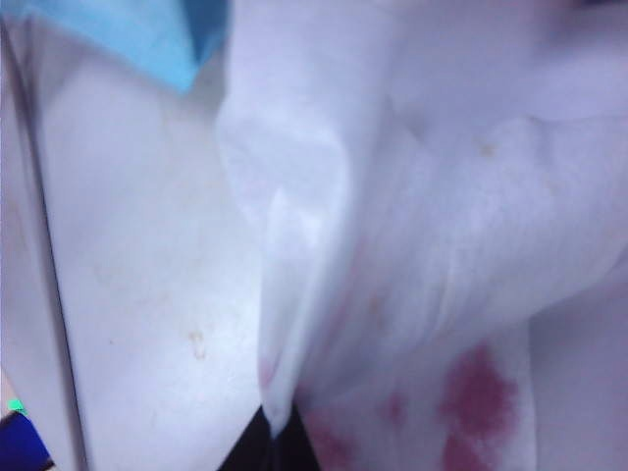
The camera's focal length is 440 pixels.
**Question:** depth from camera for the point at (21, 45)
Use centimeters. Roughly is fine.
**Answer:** 22

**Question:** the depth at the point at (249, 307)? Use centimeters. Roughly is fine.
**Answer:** 17

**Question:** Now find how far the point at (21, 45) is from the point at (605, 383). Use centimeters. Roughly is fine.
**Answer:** 28

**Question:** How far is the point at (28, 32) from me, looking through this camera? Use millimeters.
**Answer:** 218

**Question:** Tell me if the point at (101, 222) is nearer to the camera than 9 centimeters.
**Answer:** No.

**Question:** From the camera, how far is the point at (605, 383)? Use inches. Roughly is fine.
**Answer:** 5

